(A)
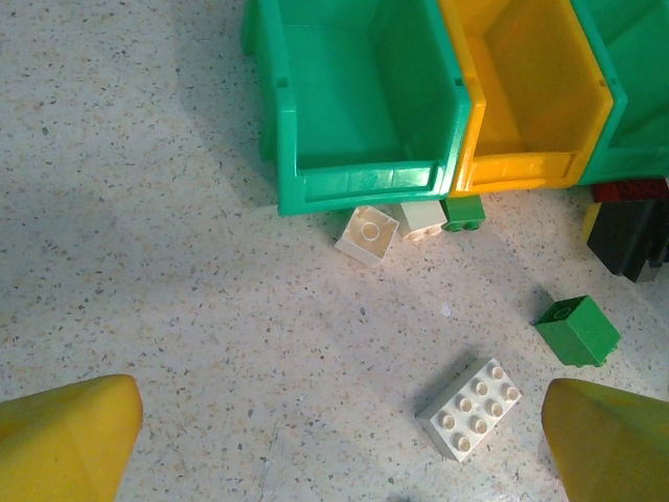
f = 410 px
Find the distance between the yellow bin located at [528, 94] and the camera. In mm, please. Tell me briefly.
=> Roughly 342 millimeters.
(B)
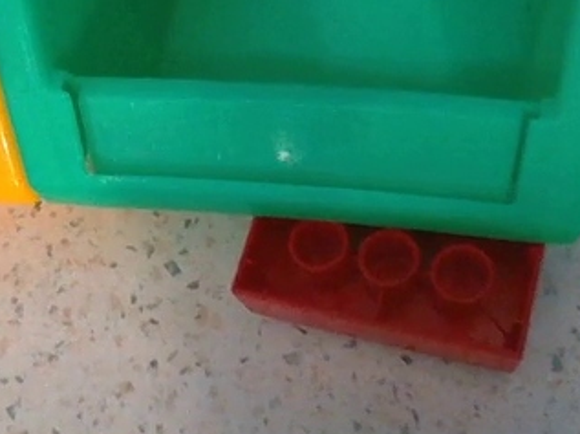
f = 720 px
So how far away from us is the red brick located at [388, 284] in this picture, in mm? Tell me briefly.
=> 153 millimeters or so.
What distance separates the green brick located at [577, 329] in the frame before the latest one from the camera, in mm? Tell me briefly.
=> About 282 millimeters.
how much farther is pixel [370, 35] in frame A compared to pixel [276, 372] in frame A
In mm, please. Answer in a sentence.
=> That's about 84 millimeters.
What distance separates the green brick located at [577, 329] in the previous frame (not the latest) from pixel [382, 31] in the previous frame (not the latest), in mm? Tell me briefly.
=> About 266 millimeters apart.
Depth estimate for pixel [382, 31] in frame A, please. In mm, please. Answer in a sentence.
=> Pixel [382, 31] in frame A sits about 318 millimeters away.
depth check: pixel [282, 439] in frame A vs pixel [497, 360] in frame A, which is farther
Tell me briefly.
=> Pixel [497, 360] in frame A.
